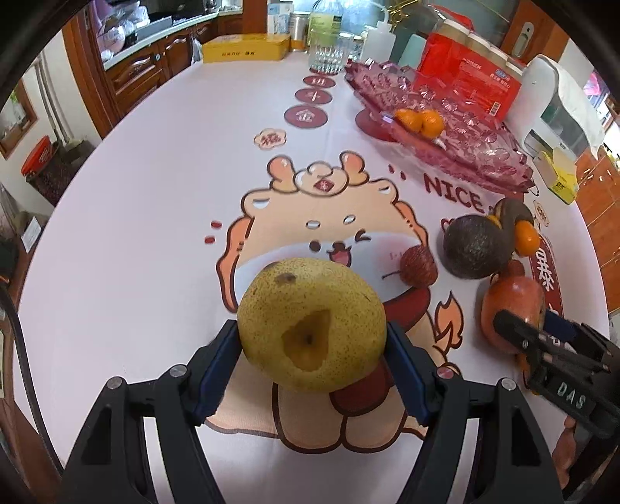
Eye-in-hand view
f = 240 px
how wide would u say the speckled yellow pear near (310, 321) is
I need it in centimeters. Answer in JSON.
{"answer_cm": 6.4}

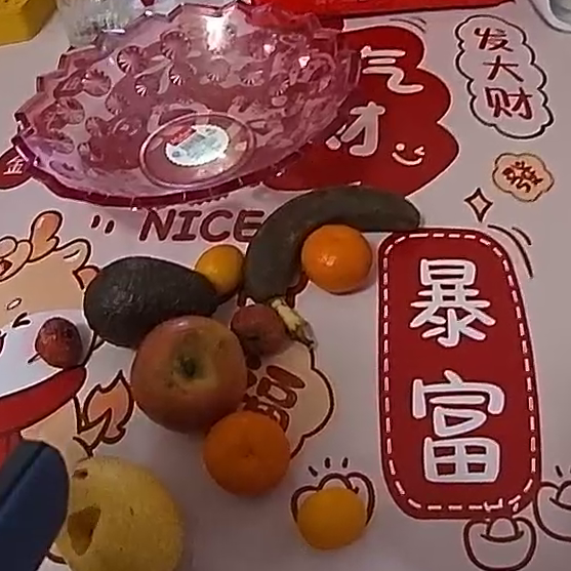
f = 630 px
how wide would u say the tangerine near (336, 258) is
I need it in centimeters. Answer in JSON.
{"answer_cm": 4.6}

